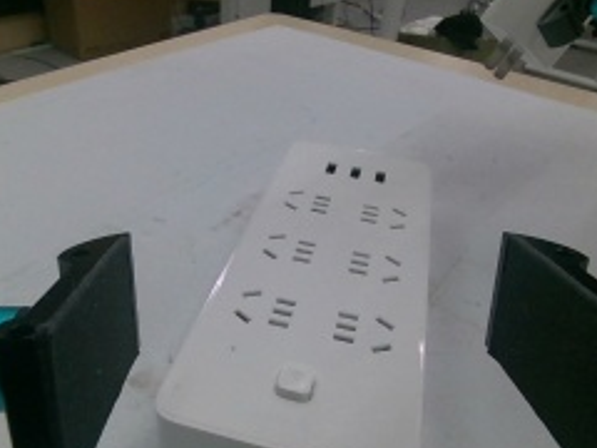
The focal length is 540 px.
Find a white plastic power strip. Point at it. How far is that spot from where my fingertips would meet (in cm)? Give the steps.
Where the fingertips would meet: at (312, 299), depth ≈ 11.4 cm
White plastic power strip: at (289, 399), depth ≈ 18.0 cm
Ahead = object depth - fingertip depth = 18.0 - 11.4 = 6.6 cm
Right of the fingertips ≈ -0.2 cm
Down from the fingertips ≈ 3.8 cm
Distance = √(ahead² + right² + down²) = √(6.6² + (-0.2)² + 3.8²) = 7.6 cm
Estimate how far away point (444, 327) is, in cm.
25.4
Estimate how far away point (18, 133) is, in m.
0.39
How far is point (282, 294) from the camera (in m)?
0.22
